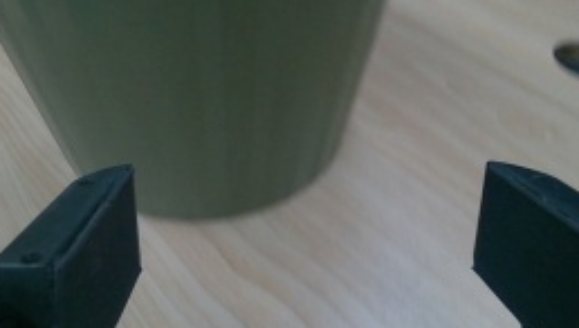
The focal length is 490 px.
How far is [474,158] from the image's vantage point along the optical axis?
27.1 centimetres

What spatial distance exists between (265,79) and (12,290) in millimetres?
125

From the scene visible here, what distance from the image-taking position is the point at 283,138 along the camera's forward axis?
205 mm

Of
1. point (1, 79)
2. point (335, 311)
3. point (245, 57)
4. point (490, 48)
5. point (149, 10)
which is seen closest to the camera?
point (149, 10)

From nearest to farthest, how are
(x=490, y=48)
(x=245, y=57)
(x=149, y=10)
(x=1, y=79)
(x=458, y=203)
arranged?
1. (x=149, y=10)
2. (x=245, y=57)
3. (x=458, y=203)
4. (x=1, y=79)
5. (x=490, y=48)

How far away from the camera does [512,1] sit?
39.1 cm

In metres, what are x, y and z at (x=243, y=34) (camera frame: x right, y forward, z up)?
(-0.015, 0.156, 0.041)

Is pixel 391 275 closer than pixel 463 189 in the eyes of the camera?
Yes

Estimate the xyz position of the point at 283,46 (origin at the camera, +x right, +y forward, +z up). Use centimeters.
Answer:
(-0.2, 16.6, 4.0)

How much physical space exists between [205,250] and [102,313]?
0.483 ft

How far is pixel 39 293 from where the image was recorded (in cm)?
6.1

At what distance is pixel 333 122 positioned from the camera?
0.23 meters

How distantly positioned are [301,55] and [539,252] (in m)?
0.11

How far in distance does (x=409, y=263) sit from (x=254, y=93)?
108 mm

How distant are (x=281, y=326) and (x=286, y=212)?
0.06 m

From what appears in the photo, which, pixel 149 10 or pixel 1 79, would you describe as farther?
pixel 1 79

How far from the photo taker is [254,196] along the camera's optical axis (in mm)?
228

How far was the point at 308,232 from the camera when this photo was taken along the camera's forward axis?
9.12 inches

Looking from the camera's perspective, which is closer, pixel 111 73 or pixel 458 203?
pixel 111 73

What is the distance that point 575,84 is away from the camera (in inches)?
12.64

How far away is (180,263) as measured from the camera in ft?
0.71

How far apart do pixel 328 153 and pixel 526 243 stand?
0.17 m

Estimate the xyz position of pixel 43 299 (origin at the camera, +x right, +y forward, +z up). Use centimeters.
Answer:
(-3.2, 6.1, -1.7)
